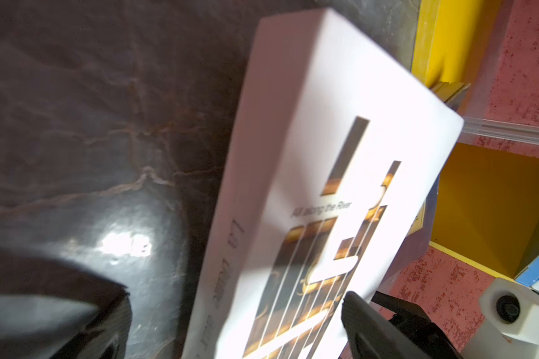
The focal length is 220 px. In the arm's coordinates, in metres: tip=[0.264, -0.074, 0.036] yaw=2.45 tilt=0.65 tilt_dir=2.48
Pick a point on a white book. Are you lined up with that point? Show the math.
White book: at (345, 136)
Where the gripper would land, going straight down: (234, 307)
Error right in the image: about 0.033 m
Error up in the image: about 0.067 m
Image right, in the arm's axes = (cos(yaw), sin(yaw)) = (cos(2.45), sin(2.45)) = (-0.770, 0.638)
Image up, in the arm's axes = (-sin(yaw), cos(yaw)) = (-0.638, -0.770)
Move = error right * image right + error up * image up = 0.033 * (-0.770, 0.638) + 0.067 * (-0.638, -0.770) = (-0.068, -0.031) m
New position = tip + move = (0.264, -0.074) + (-0.068, -0.031) = (0.196, -0.105) m
Distance to move = sqrt((-0.068)^2 + (-0.031)^2) = 0.075 m
Lined up (within 0.02 m)? 0.075 >= 0.02, so no
